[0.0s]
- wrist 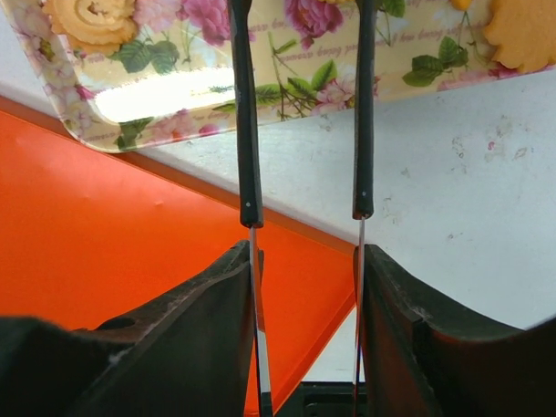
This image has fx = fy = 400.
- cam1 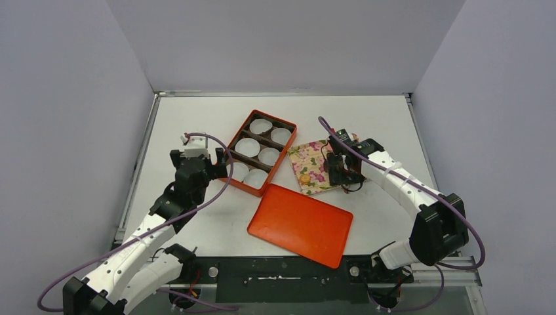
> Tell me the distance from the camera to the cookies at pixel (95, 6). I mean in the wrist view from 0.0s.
About 0.187 m.
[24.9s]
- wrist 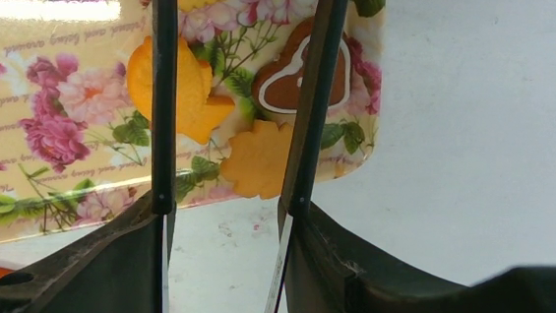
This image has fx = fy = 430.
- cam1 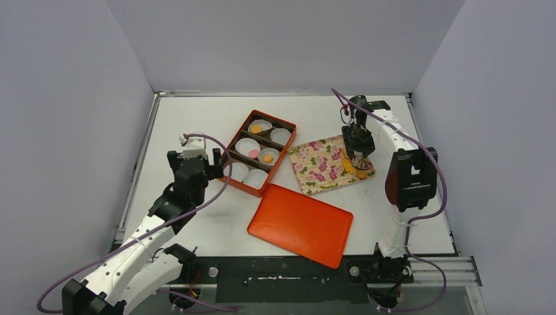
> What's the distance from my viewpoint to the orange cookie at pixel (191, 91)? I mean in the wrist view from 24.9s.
About 0.185 m.
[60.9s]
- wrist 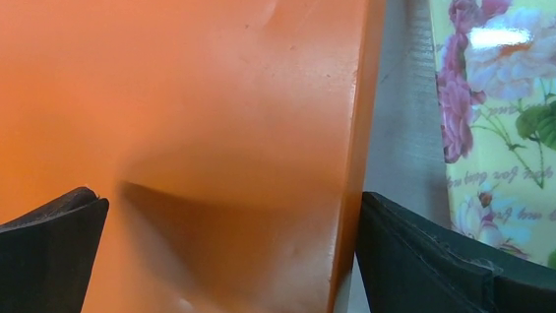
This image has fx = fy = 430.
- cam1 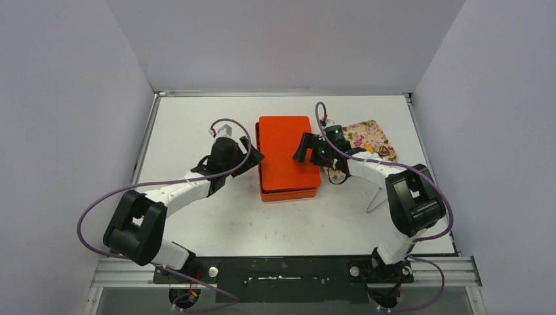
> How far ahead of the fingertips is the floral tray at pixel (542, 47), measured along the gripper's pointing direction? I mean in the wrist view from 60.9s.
About 0.036 m.
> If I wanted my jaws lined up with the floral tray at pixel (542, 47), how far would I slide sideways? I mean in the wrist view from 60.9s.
Right 0.109 m.
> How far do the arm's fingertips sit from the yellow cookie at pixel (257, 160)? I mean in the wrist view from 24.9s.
About 0.069 m.
